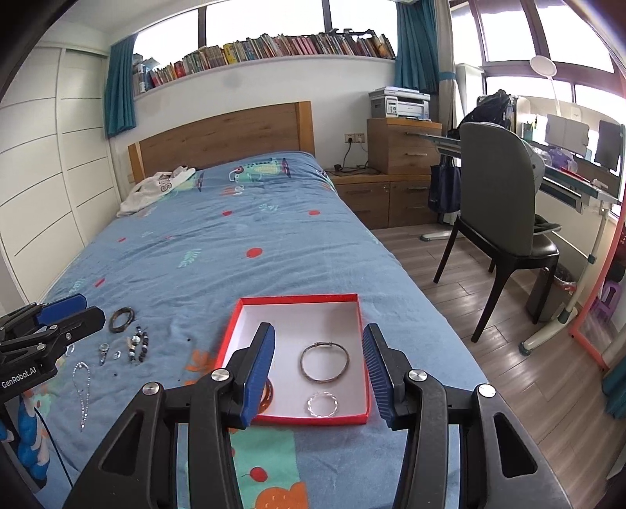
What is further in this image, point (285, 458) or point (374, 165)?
point (374, 165)

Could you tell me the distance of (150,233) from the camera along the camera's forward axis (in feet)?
2.726

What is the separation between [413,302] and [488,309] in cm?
61.4

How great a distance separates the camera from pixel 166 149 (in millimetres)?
1500

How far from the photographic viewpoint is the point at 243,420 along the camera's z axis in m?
0.064

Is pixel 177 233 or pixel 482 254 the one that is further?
pixel 482 254

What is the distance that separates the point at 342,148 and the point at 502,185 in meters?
1.460

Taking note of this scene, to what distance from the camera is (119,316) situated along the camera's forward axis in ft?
1.374

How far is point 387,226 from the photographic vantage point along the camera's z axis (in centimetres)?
182.4

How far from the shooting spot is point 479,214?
0.794 meters

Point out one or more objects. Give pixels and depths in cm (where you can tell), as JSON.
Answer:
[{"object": "red box", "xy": [332, 313], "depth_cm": 40.2}, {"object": "brown bangle", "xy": [121, 319]}, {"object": "clear twisted bangle", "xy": [322, 404]}, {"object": "orange bangle", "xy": [268, 394]}, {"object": "thin dark bangle", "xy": [324, 361]}, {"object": "desk", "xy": [567, 180]}]

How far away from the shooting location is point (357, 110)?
5.444ft

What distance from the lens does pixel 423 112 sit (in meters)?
1.464

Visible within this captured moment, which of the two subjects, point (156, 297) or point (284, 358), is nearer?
point (284, 358)

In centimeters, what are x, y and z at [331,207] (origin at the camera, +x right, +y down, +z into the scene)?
(5.1, -23.1, 91.9)

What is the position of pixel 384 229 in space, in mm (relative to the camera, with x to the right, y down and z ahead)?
(506, -291, 1812)

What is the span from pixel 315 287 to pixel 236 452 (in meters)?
0.328

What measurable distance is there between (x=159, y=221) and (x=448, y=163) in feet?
6.291
